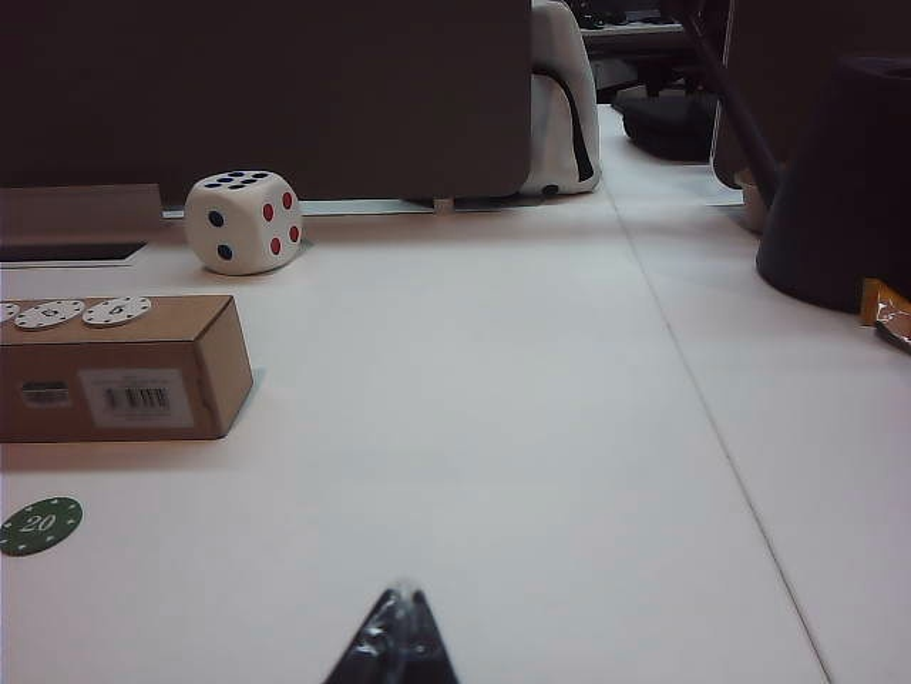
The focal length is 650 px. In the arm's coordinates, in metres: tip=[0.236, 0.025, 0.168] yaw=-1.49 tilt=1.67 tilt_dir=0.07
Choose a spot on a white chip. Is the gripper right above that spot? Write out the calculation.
White chip: pixel (116, 312)
Where the gripper would land: below the image
Offset right in the image ≈ -0.209 m
Offset up in the image ≈ 0.287 m
Image right, in the arm's axes = (cos(yaw), sin(yaw)) = (cos(-1.49), sin(-1.49)) = (0.081, -0.997)
Image up, in the arm's axes = (-sin(yaw), cos(yaw)) = (0.997, 0.081)
Move = offset right × image right + offset up × image up = -0.209 × (0.081, -0.997) + 0.287 × (0.997, 0.081) = (0.269, 0.232) m
Target = tip + move = (0.236, 0.025) + (0.269, 0.232) = (0.505, 0.257) m
Length of the move = √(0.269² + 0.232²) = 0.355 m
Lined up (within 0.02 m)? 0.355 ≥ 0.02, so no
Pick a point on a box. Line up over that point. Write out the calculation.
Box: pixel (162, 376)
Where the gripper would land: below the image
Offset right in the image ≈ -0.172 m
Offset up in the image ≈ 0.254 m
Image right, in the arm's axes = (cos(yaw), sin(yaw)) = (cos(-1.49), sin(-1.49)) = (0.081, -0.997)
Image up, in the arm's axes = (-sin(yaw), cos(yaw)) = (0.997, 0.081)
Move = offset right × image right + offset up × image up = -0.172 × (0.081, -0.997) + 0.254 × (0.997, 0.081) = (0.239, 0.192) m
Target = tip + move = (0.236, 0.025) + (0.239, 0.192) = (0.475, 0.217) m
Length of the move = √(0.239² + 0.192²) = 0.307 m
Lined up to begin with (within 0.02 m)? 0.307 ≥ 0.02, so no
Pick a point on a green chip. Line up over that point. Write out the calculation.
Green chip: pixel (49, 520)
Where the gripper would land: below the image
Offset right in the image ≈ -0.216 m
Offset up in the image ≈ 0.188 m
Image right, in the arm's axes = (cos(yaw), sin(yaw)) = (cos(-1.49), sin(-1.49)) = (0.081, -0.997)
Image up, in the arm's axes = (-sin(yaw), cos(yaw)) = (0.997, 0.081)
Move = offset right × image right + offset up × image up = -0.216 × (0.081, -0.997) + 0.188 × (0.997, 0.081) = (0.170, 0.231) m
Target = tip + move = (0.236, 0.025) + (0.170, 0.231) = (0.406, 0.256) m
Length of the move = √(0.170² + 0.231²) = 0.287 m
Lined up to begin with (within 0.02 m)? 0.287 ≥ 0.02, so no
